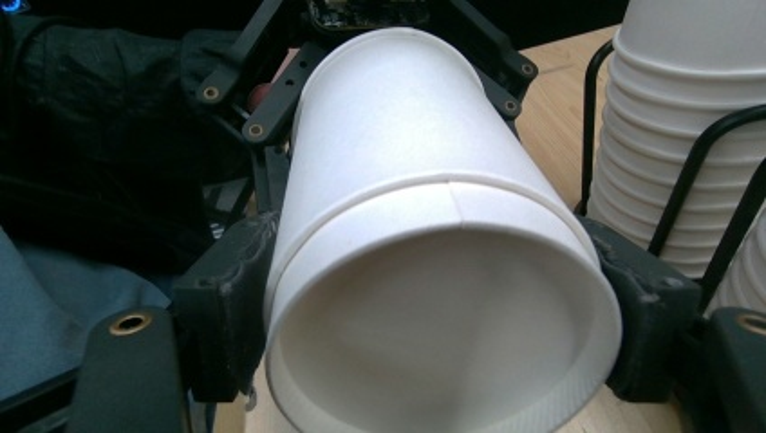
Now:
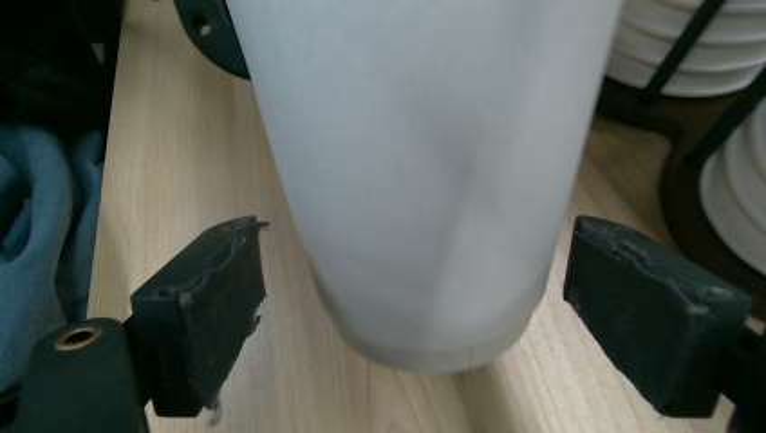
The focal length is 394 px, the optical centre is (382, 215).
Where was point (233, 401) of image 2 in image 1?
out of view
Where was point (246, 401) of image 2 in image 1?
out of view
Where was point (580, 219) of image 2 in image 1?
on the gripper
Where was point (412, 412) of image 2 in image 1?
out of view
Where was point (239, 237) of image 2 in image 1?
on the gripper
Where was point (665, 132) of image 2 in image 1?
hidden
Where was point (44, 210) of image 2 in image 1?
hidden
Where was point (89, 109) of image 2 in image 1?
hidden
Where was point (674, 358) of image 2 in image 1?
on the gripper
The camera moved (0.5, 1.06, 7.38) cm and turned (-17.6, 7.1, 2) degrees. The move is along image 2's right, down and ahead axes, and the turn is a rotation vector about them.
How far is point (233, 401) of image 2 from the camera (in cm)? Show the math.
Match in image 1: out of view, so can't triangulate
Depth ~ 15.5 cm
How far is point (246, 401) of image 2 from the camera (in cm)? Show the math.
Match in image 1: out of view, so can't triangulate
Depth ~ 15.4 cm
